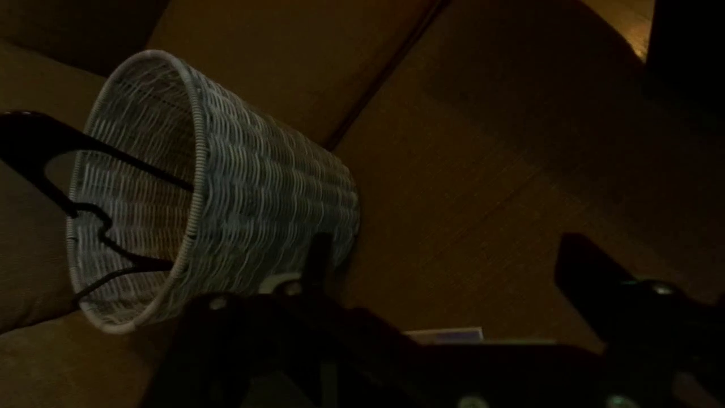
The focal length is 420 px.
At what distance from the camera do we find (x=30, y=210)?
0.65m

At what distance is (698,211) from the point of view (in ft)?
1.28

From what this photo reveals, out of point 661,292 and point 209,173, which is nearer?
point 661,292

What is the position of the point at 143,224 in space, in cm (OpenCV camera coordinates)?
(-30.5, 2.6, 57.1)

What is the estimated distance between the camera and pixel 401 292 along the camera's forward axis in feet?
1.76

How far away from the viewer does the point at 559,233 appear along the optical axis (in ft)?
1.46

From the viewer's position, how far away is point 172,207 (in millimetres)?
609

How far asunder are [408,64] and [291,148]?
21.6 cm

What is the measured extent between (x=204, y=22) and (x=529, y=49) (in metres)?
0.64

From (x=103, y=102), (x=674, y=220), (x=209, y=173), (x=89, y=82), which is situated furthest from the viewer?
(x=89, y=82)

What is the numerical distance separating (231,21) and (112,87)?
363 mm

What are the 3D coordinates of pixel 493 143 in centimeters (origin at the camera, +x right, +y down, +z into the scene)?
(15.2, -7.4, 49.4)

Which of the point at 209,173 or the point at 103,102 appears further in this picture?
the point at 103,102

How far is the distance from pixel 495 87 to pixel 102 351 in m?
0.59

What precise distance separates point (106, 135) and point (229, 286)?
0.876 feet

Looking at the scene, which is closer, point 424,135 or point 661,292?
point 661,292

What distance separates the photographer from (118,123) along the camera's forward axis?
518 mm

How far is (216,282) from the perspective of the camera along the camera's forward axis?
0.40 meters

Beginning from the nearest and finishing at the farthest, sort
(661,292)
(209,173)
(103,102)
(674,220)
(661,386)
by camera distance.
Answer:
(661,386) < (661,292) < (209,173) < (674,220) < (103,102)

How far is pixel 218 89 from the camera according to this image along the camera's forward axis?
1.308 feet

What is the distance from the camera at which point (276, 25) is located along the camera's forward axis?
71.4 centimetres

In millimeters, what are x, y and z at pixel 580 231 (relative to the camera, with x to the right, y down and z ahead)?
(225, 27, 436)

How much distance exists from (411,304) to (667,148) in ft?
1.05
